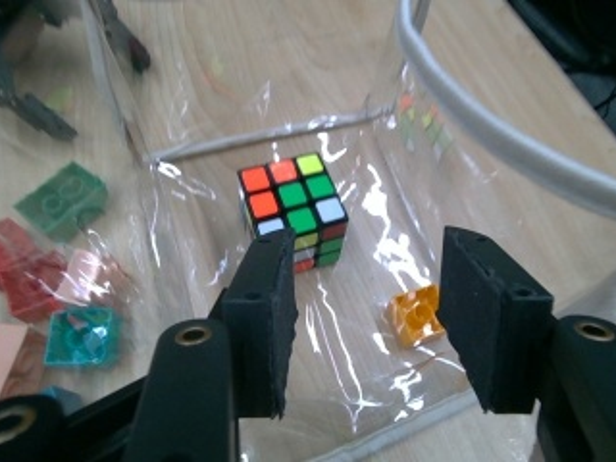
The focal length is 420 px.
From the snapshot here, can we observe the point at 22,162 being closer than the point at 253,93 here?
Yes

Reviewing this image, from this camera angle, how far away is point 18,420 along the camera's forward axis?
57 mm

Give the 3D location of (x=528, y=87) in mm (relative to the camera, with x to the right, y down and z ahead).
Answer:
(222, -144, 406)

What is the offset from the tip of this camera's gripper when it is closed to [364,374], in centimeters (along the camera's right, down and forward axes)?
(2.1, 8.3, 15.3)

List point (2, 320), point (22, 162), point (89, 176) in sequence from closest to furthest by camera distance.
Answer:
1. point (2, 320)
2. point (89, 176)
3. point (22, 162)

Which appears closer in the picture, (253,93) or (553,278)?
(553,278)

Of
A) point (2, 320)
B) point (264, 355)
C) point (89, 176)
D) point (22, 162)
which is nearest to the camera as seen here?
point (264, 355)

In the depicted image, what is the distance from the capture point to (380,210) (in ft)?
1.060

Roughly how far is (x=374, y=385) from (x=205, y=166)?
20.4 centimetres

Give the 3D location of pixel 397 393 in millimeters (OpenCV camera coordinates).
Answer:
(57, 103, 261)

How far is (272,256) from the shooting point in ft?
0.284

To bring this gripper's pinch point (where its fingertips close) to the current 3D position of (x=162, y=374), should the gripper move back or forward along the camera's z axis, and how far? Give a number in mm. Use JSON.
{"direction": "back", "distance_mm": 52}

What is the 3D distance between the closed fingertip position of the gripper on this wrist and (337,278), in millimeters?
184

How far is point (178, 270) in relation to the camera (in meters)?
0.290

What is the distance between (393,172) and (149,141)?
198 mm

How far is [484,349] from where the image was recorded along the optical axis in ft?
0.244

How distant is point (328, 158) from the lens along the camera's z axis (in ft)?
1.126

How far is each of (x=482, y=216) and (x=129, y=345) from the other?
0.271 meters

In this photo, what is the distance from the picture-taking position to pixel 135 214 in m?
0.308

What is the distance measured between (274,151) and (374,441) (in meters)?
0.224

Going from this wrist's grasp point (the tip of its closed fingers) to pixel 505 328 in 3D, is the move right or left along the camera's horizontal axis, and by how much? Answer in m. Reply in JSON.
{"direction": "right", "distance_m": 0.017}

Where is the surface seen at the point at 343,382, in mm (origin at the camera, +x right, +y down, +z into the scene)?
(23, 95, 262)

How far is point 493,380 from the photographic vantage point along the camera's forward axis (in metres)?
0.071

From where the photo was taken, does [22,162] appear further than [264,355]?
Yes

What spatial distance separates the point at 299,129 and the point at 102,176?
156 mm

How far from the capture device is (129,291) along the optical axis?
0.921 feet
